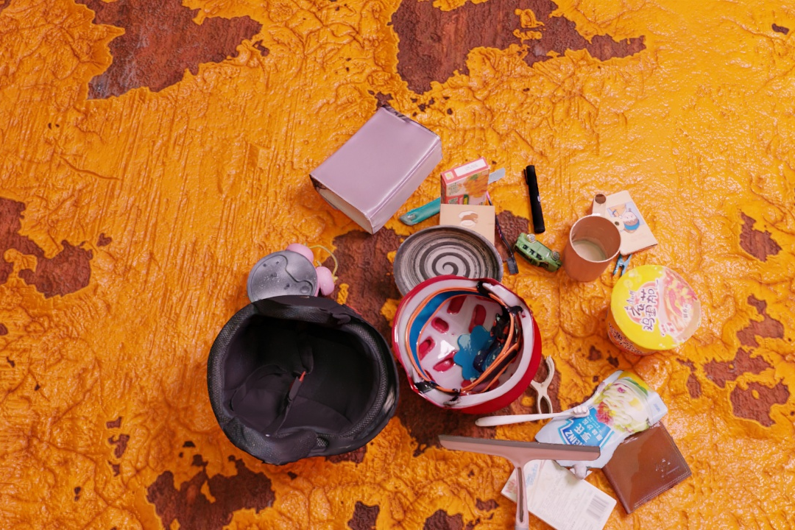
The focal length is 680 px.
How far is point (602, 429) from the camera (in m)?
1.03
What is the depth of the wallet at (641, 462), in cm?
104.7
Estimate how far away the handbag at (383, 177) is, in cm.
118.9
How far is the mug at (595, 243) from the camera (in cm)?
113.9
